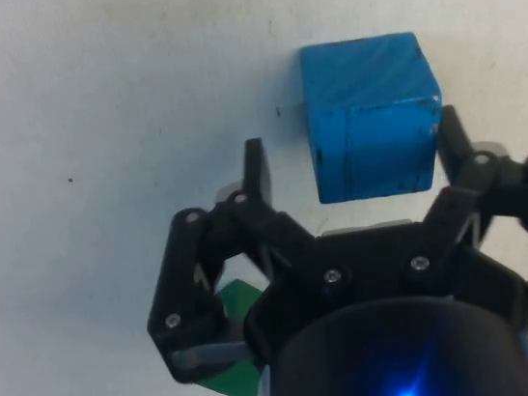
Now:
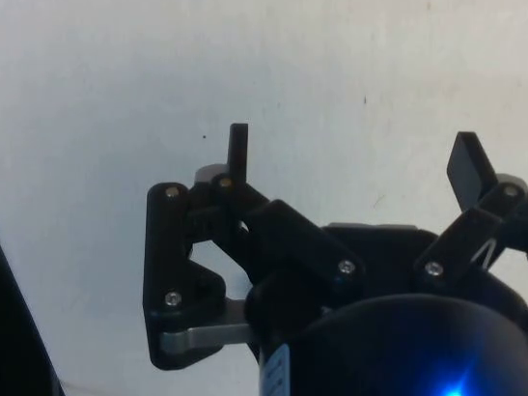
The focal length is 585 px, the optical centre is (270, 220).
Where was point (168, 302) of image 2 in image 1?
moved
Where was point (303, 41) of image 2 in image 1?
[172, 45]
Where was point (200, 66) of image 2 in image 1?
[34, 95]
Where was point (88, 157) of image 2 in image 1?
out of view
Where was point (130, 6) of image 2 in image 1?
out of view
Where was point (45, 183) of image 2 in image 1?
out of view
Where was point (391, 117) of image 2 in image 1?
hidden
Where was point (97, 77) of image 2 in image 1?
out of view
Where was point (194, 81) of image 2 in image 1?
[33, 115]
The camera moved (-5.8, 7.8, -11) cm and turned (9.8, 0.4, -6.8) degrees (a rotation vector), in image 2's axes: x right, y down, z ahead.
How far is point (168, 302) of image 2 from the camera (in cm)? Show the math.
Match in image 1: it moved, so can't triangulate
Estimated depth ≈ 14.7 cm
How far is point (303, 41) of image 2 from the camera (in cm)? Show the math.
Match in image 1: (172, 45)
Lens distortion: small
With the camera's turn undone = (172, 45) rotated by (-9.8, -0.4, 6.8) degrees = (186, 139)
Disparity in x = 186 - 303 = -117 px
Pixels from centre = 186 - 270 = -84 px
Depth = (focal length · move right - pixels from centre · move ahead) / disparity = (585 · (-5.8) - (-84) · (-11)) / (-117) = (-3393 - 924) / (-117) = -4317 / (-117) = 36.9 cm
